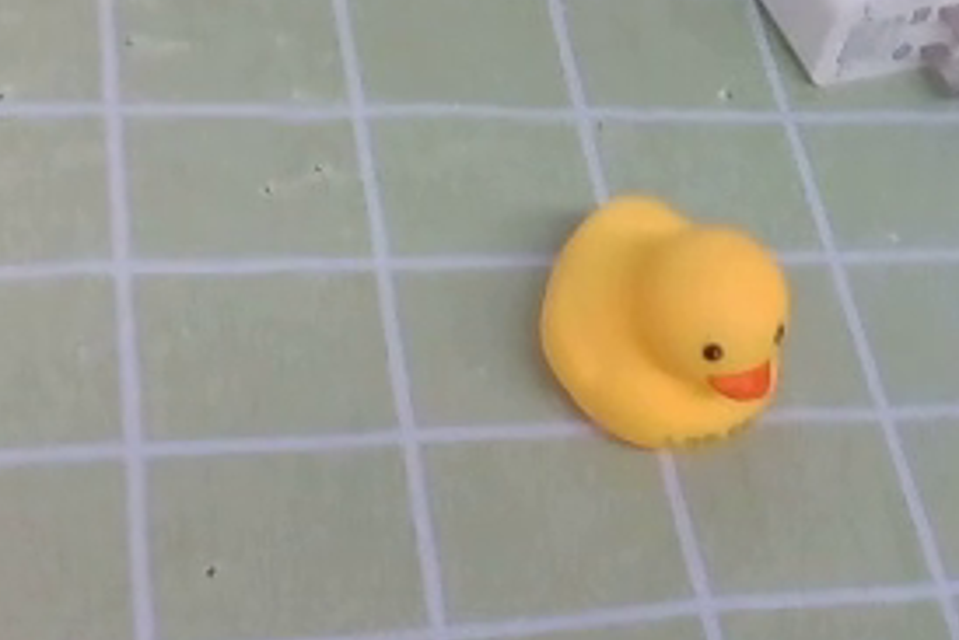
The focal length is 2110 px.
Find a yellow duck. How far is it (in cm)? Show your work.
Position in the image: (663, 306)
Edges: (546, 287), (780, 372)
Size in the image = √((780 − 546)² + (372 − 287)²) = 249 px
Real size ≈ 4.8 cm
Distance from the camera = focal length × real size / size in the image = 2110 × 4.8 / 249 = 40.7 cm
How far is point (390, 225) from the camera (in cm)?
41.5
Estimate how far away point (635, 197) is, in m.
0.438
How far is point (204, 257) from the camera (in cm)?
39.7
